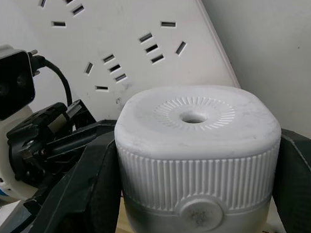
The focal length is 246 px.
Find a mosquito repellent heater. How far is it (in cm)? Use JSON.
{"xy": [196, 150], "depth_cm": 6.7}
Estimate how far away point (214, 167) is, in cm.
6.8
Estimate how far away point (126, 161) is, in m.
0.08
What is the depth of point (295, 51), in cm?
18.6
